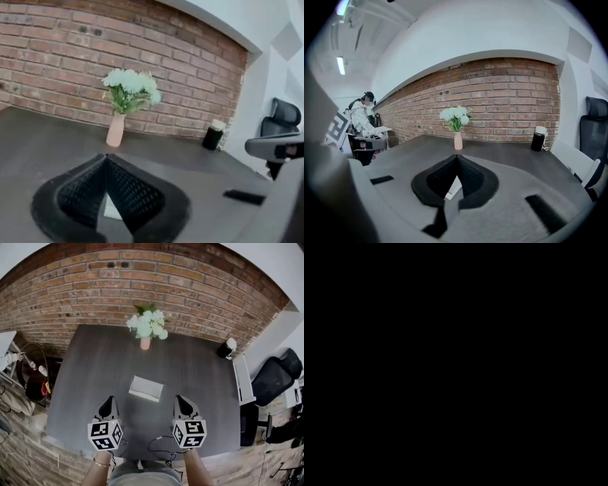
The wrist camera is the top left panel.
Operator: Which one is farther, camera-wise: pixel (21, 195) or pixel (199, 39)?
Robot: Pixel (199, 39)
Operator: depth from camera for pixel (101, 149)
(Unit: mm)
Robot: 450 mm
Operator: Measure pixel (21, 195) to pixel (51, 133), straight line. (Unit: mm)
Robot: 280 mm
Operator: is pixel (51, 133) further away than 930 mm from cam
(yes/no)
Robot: No
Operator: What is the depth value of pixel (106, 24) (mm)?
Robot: 466 mm
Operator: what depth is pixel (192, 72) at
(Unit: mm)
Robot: 738 mm
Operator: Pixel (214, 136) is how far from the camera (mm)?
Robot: 759 mm
